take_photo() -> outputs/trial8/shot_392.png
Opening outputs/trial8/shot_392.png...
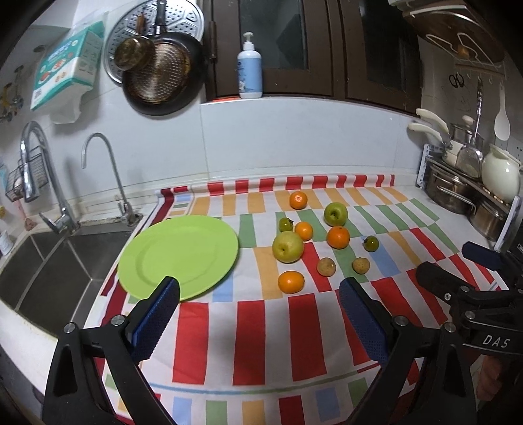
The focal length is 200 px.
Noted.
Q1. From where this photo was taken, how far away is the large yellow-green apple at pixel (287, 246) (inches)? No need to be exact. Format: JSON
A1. {"result_in": 12}

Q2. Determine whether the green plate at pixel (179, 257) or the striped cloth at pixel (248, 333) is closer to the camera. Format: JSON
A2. {"result": "striped cloth"}

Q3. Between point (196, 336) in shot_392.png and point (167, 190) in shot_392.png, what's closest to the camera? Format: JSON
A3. {"result": "point (196, 336) in shot_392.png"}

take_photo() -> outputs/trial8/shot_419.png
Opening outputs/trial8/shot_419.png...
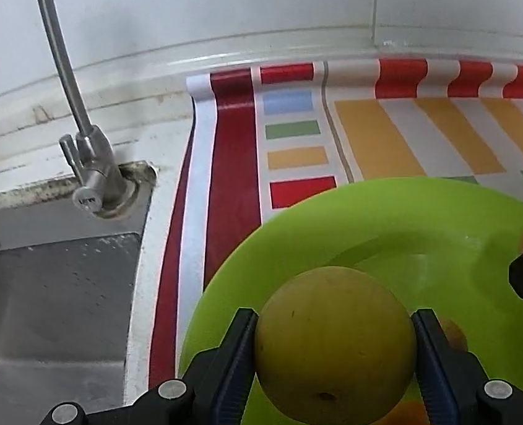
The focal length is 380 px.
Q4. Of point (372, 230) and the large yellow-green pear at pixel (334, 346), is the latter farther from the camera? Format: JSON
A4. {"result": false}

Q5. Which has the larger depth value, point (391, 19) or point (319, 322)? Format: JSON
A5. {"result": "point (391, 19)"}

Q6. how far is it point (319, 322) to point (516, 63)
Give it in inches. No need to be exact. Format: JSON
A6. {"result_in": 13}

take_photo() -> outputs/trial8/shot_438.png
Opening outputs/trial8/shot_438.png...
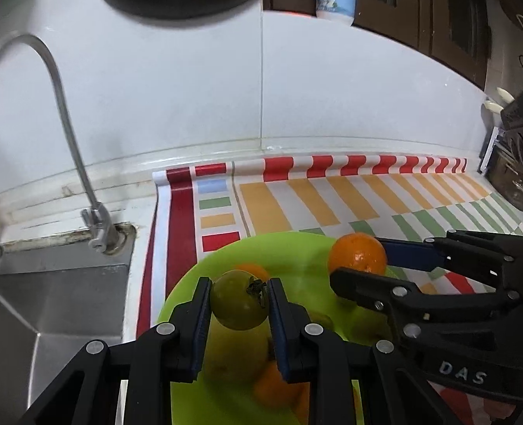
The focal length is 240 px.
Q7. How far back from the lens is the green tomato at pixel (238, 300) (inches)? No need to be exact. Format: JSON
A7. {"result_in": 4}

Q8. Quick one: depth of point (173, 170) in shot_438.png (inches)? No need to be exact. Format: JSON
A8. {"result_in": 12}

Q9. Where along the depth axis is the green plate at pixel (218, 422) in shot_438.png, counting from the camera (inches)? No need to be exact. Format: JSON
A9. {"result_in": 4}

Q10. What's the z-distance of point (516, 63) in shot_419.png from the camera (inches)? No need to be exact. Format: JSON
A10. {"result_in": 11}

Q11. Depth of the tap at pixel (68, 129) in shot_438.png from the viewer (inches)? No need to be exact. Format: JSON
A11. {"result_in": 6}

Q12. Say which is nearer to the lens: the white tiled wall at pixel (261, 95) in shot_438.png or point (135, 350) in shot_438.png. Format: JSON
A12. {"result": "point (135, 350) in shot_438.png"}

